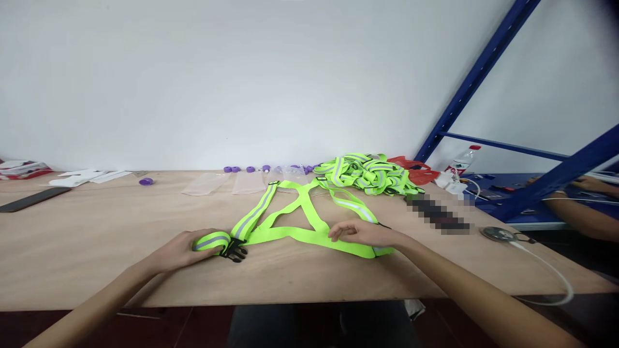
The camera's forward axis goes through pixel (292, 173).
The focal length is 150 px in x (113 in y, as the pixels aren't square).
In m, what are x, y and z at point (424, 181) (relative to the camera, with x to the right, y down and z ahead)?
(0.576, 0.049, 0.654)

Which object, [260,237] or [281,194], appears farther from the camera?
[281,194]

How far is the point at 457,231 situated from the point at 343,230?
34.6cm

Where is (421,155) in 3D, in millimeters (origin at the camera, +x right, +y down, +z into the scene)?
(634, -109, 737)

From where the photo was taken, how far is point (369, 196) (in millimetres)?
560

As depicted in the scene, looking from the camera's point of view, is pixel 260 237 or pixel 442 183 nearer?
pixel 260 237

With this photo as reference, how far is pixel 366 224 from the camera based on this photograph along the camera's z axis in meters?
0.33

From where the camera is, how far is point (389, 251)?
0.34 m

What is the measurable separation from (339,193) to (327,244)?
0.823 feet

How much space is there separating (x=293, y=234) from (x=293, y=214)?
9.0 cm

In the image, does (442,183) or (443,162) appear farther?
(443,162)

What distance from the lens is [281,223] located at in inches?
16.58

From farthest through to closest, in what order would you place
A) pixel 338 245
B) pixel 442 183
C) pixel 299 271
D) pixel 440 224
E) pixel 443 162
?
1. pixel 443 162
2. pixel 442 183
3. pixel 440 224
4. pixel 338 245
5. pixel 299 271

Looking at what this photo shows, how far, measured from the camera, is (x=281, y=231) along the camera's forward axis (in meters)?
0.39

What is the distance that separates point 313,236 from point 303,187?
217mm

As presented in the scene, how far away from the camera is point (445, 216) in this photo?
452 millimetres

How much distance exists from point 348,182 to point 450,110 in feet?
1.81

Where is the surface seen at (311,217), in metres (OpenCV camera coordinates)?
(0.054, 0.174, 0.442)

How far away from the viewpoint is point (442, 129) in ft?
2.09

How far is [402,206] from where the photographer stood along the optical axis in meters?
0.54

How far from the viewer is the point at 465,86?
1.748 feet

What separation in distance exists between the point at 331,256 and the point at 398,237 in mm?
152

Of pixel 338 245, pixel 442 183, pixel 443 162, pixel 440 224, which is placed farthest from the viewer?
pixel 443 162
